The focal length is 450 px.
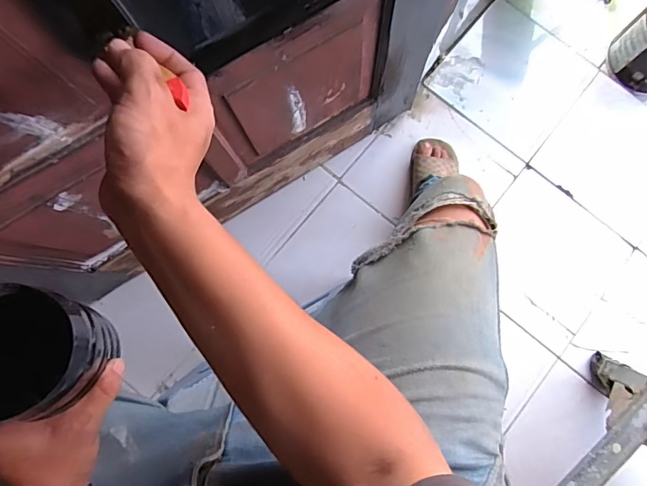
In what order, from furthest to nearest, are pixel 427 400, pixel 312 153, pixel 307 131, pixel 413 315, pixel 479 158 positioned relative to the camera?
pixel 479 158 > pixel 312 153 > pixel 307 131 > pixel 413 315 > pixel 427 400

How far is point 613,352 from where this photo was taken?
923 millimetres

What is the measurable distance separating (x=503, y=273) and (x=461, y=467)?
70.8 cm

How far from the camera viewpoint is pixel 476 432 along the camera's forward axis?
34.9cm

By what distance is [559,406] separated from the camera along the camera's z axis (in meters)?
0.878

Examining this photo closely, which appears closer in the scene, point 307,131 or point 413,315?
point 413,315

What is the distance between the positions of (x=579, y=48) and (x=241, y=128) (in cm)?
95.2

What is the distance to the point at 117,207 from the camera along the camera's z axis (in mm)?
268

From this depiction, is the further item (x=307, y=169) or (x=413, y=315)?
(x=307, y=169)

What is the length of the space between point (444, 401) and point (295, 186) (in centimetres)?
69.4

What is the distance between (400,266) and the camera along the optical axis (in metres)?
0.431

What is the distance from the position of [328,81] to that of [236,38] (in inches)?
8.92

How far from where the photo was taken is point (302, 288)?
0.950 meters

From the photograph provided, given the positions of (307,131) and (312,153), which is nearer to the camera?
(307,131)

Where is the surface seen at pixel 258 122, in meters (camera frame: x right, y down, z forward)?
(-0.094, -0.179, 0.665)

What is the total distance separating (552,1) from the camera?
1.124 m

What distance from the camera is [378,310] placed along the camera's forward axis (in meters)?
0.405

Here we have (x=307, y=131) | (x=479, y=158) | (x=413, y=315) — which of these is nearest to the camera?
(x=413, y=315)

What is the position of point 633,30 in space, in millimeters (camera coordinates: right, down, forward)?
(715, -489, 962)

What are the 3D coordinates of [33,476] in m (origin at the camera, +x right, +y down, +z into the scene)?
(-0.203, 0.164, 0.335)

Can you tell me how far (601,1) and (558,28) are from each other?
111 mm

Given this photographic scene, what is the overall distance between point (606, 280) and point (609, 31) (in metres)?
0.622

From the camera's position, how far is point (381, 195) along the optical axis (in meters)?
0.967
